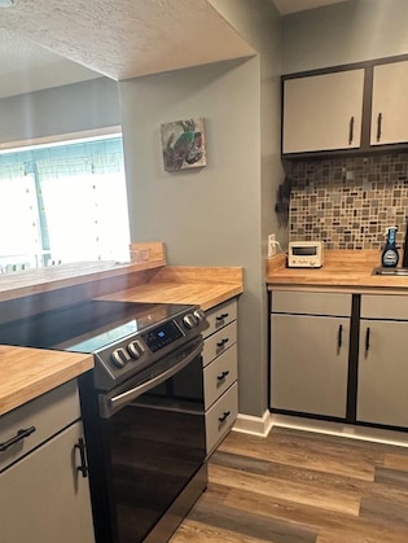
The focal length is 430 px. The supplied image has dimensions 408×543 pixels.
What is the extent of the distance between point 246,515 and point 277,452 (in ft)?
1.84

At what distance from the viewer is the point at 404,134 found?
8.20 feet

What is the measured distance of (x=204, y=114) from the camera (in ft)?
8.44

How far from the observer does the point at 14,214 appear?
15.0 ft

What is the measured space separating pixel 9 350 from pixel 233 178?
1604mm

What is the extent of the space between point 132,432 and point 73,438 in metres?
0.24

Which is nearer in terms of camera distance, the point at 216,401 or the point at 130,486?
the point at 130,486

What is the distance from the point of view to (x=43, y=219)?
4.51 m

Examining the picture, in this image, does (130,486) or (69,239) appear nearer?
(130,486)

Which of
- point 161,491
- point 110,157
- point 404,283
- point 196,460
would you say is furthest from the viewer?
point 110,157

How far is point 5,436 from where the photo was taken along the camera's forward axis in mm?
1001

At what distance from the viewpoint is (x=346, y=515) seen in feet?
5.96

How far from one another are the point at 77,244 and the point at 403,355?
3.28 meters

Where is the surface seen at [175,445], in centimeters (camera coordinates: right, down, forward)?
(-12, 73, 171)

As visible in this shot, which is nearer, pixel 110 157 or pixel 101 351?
pixel 101 351

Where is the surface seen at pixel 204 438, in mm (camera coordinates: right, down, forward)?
(-2, 823, 2009)

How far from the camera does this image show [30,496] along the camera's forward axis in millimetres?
1060

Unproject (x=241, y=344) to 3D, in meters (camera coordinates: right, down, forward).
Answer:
(0.23, 0.47, 2.62)

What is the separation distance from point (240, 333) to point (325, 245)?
898mm

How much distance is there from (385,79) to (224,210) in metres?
1.11

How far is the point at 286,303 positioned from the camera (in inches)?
100

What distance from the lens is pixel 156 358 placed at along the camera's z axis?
5.04ft

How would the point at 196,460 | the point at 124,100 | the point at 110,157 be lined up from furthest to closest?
the point at 110,157
the point at 124,100
the point at 196,460
